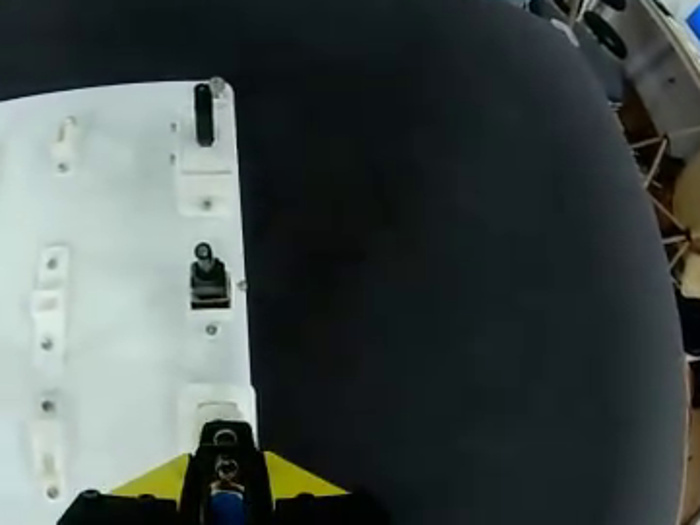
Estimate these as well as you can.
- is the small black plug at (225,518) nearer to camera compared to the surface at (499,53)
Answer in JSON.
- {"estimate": true}
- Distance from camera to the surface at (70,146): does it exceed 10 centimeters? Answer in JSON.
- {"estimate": true}
